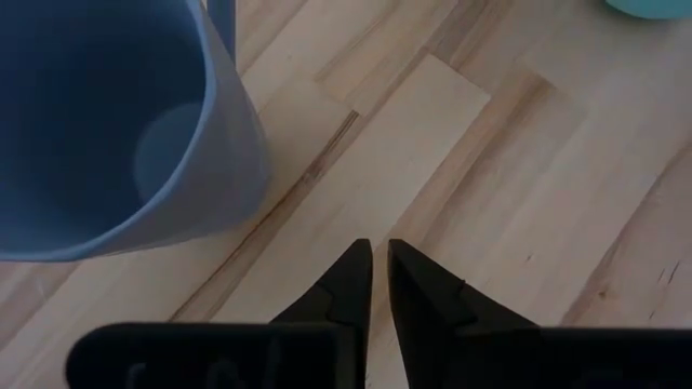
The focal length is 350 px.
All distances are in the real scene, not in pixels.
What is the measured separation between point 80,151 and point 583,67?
0.244 meters

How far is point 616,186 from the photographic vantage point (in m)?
0.176

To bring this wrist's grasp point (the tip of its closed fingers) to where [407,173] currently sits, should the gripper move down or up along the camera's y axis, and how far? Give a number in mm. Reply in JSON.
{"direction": "up", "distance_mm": 32}

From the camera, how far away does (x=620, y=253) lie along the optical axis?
0.563 ft

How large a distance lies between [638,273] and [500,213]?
73mm

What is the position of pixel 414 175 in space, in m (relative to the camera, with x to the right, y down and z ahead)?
(0.034, -0.012, 0.178)

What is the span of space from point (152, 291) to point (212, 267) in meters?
0.031

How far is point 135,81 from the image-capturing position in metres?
0.149

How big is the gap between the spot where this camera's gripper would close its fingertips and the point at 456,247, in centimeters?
7.7

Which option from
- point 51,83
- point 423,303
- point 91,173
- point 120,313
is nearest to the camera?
point 423,303

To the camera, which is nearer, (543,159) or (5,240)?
(5,240)

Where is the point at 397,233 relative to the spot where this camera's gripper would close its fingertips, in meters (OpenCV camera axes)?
(0.014, -0.001, 0.065)

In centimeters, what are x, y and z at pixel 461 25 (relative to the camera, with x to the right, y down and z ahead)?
(6.1, -9.4, 18.9)

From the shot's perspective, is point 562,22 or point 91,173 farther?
point 562,22

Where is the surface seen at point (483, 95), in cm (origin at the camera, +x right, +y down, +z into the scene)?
(7.1, -5.4, 18.3)

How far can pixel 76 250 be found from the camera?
80 millimetres

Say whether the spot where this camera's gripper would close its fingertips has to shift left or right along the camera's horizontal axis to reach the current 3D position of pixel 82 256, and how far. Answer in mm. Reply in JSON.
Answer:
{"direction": "left", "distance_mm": 72}

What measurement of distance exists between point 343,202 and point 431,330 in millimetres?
114

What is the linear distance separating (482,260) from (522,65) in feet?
0.348

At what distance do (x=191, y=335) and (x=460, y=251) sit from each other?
155 millimetres

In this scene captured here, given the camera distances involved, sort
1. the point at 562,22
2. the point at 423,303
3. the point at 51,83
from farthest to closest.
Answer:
the point at 562,22, the point at 51,83, the point at 423,303

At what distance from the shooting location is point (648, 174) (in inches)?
6.96

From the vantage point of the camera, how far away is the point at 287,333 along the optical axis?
0.035m

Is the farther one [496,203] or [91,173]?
[496,203]

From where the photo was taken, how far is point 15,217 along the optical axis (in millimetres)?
102

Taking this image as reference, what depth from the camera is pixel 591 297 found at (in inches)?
6.66

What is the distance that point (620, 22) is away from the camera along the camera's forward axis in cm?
18.8
